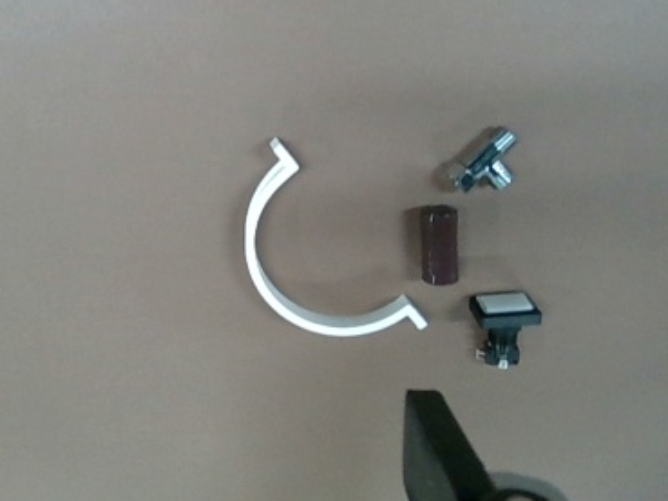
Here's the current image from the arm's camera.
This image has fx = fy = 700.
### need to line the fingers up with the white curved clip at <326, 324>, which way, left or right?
Right

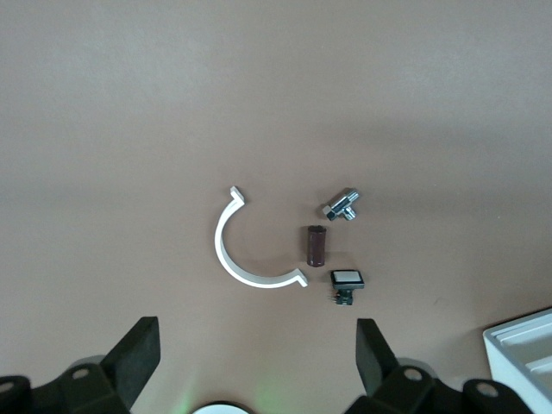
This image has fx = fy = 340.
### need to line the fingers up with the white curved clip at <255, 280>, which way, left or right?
Left

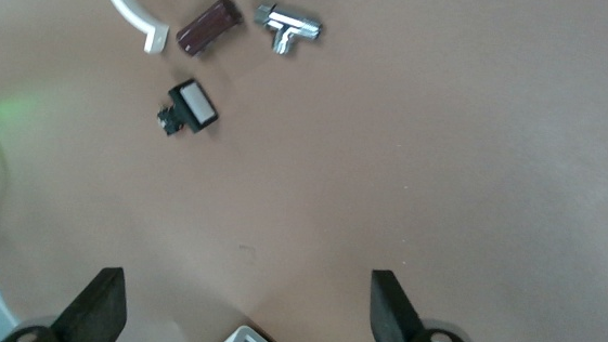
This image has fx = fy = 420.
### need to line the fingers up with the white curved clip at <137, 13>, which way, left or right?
Left

